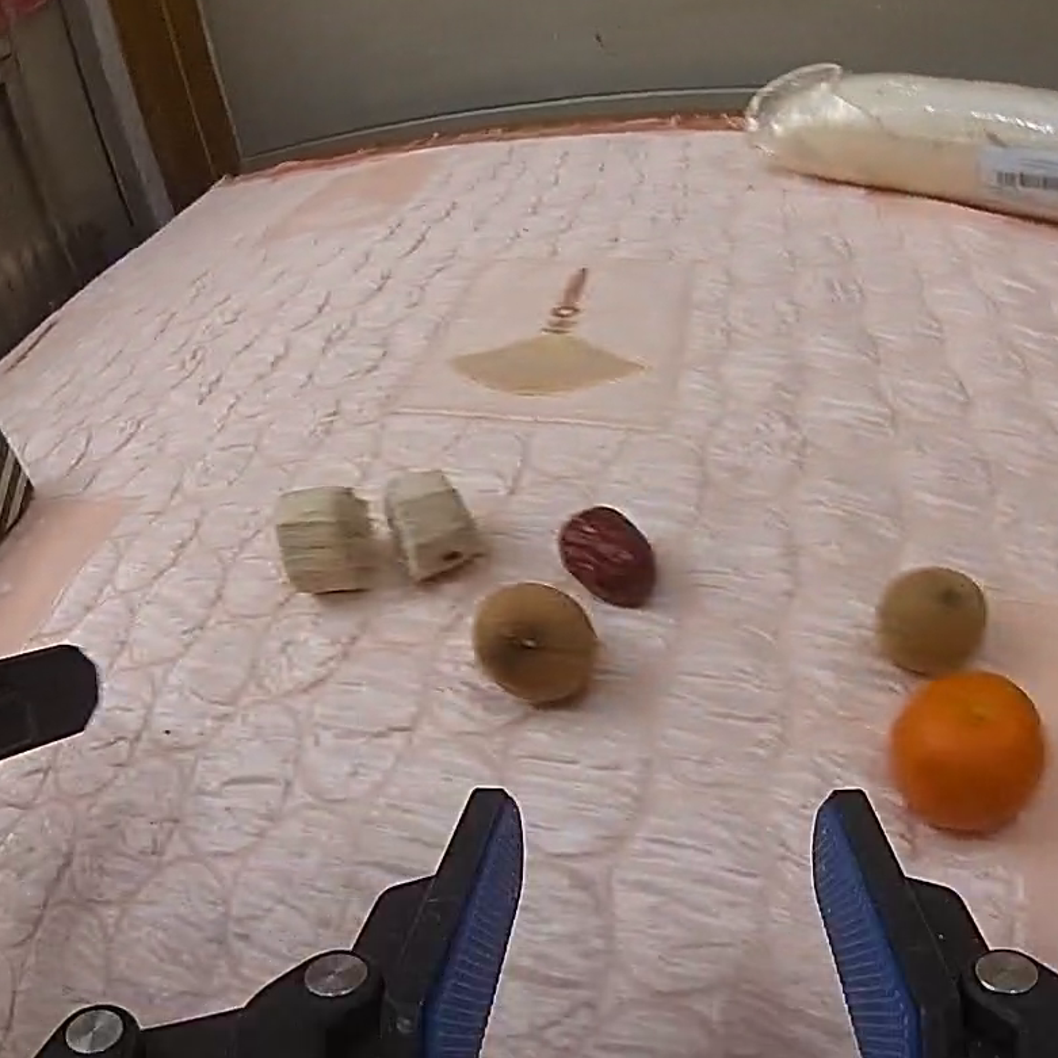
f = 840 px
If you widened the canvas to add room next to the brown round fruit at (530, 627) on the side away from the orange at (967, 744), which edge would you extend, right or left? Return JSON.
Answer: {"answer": "left"}
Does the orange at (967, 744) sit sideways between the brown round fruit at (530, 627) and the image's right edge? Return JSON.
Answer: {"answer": "yes"}
